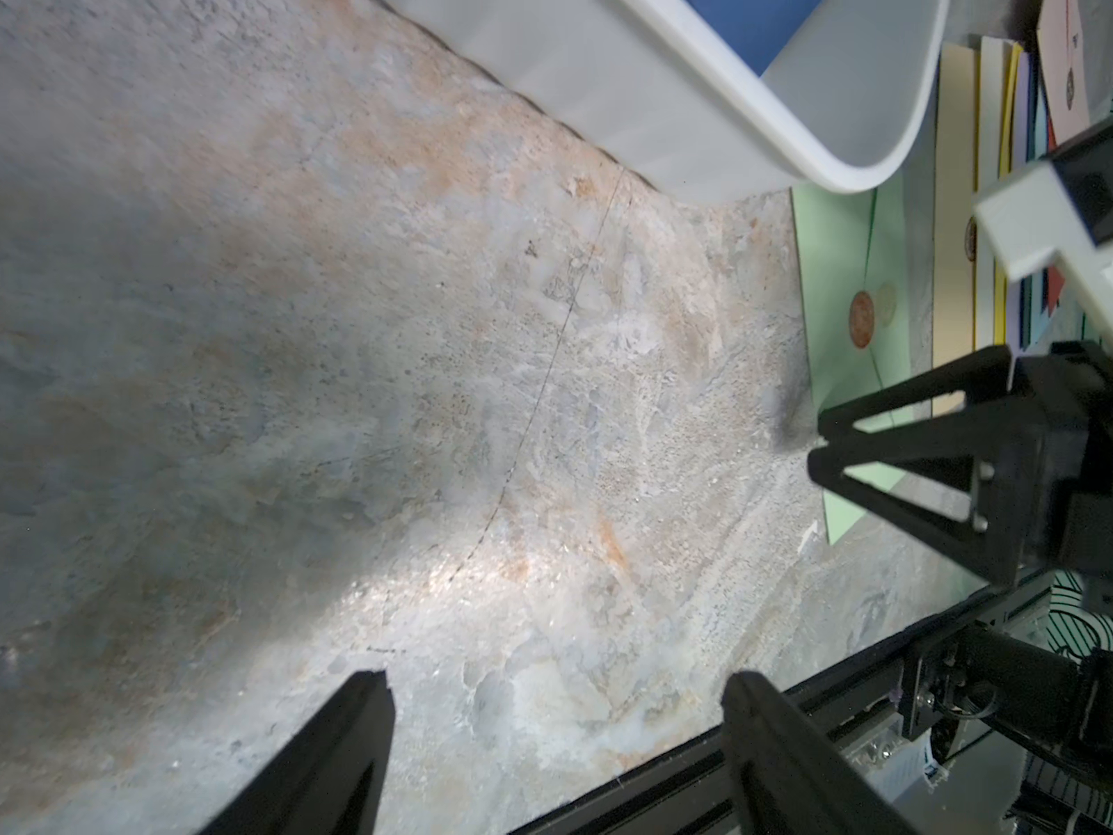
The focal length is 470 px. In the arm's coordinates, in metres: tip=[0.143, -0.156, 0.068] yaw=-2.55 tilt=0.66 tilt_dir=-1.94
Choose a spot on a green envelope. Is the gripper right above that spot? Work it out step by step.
Green envelope: pixel (850, 227)
Where the gripper would land: (450, 576)
Offset right in the picture ≈ 0.222 m
Offset up in the picture ≈ 0.130 m
Picture right, in the arm's axes = (cos(yaw), sin(yaw)) = (cos(-2.55), sin(-2.55)) = (-0.830, -0.558)
Picture up, in the arm's axes = (-sin(yaw), cos(yaw)) = (0.558, -0.830)
Move = offset right · picture right + offset up · picture up = 0.222 · (-0.830, -0.558) + 0.130 · (0.558, -0.830) = (-0.112, -0.232) m
Goal = tip + move = (0.143, -0.156) + (-0.112, -0.232) = (0.031, -0.388) m
Distance to move = √((-0.112)² + (-0.232)²) = 0.258 m
Lined up (within 0.02 m)? 0.258 ≥ 0.02, so no
